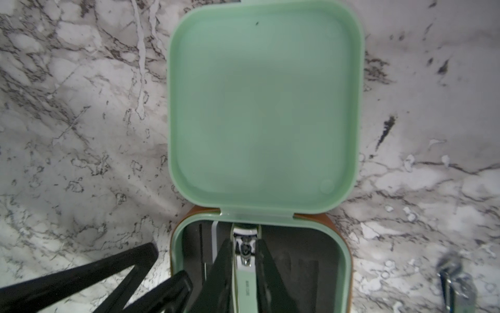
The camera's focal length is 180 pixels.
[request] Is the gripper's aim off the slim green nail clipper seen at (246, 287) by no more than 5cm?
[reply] yes
